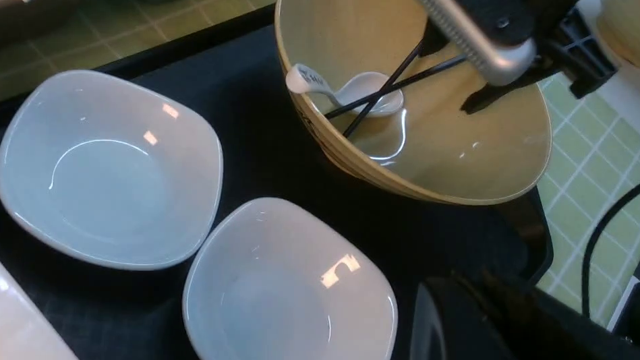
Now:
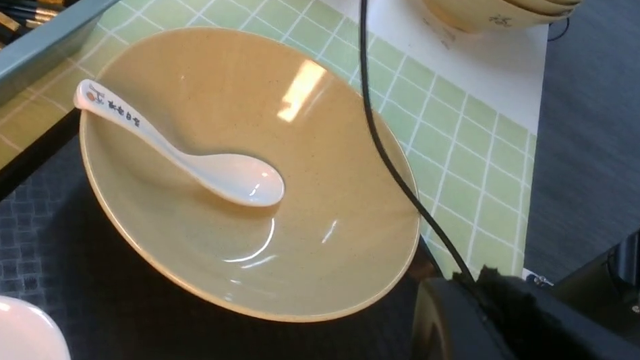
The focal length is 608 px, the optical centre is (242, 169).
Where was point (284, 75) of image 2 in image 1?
hidden
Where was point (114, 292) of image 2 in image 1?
[260, 148]
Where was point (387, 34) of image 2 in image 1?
hidden
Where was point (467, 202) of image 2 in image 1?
[592, 201]
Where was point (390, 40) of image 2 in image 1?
hidden
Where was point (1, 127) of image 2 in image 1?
[204, 5]
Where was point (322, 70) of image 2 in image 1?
hidden
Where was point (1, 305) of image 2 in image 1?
[182, 111]
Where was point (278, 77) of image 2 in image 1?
hidden
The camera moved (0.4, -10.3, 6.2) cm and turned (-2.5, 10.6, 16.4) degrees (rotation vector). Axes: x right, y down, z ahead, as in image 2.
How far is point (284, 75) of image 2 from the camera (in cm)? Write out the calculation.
Match in image 1: hidden, so can't triangulate
Estimated depth ≈ 45.5 cm
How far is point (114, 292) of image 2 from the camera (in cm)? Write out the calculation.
Match in image 1: (260, 148)
Lens distortion: small
Without the rotation = (260, 148) rotated by (2.5, -10.6, -16.4) degrees = (138, 133)
Shift in y = 133 - 292 = -159 px
Pixels from centre = 133 - 169 = -36 px
Depth = (focal length · move down - pixels from centre · move ahead) / shift = (608 · (-10.3) - (-36) · 6.2) / (-159) = (-6262.4 - (-223.2)) / (-159) = -6039.2 / (-159) = 38.0 cm
